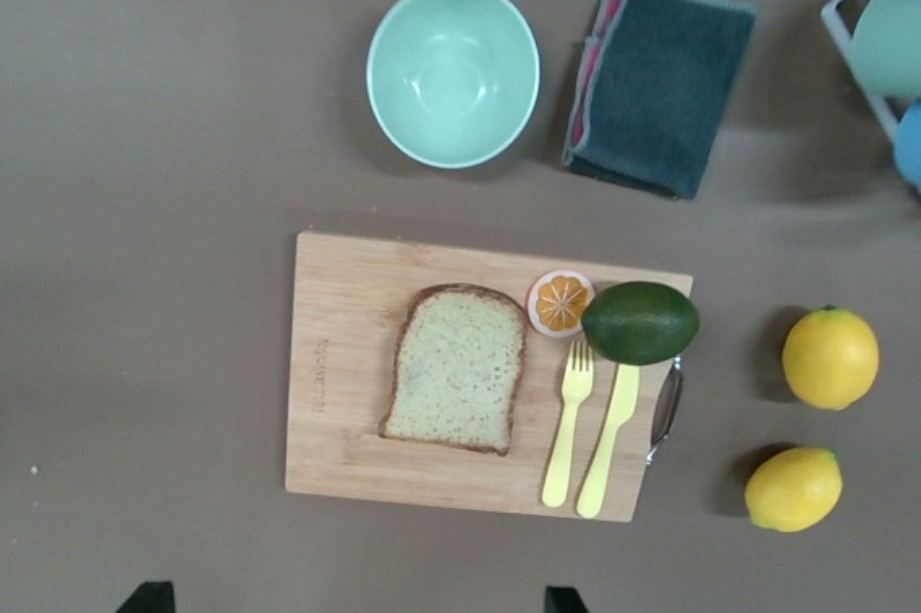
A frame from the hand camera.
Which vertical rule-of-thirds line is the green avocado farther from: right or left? left
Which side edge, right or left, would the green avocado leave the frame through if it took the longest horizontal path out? left
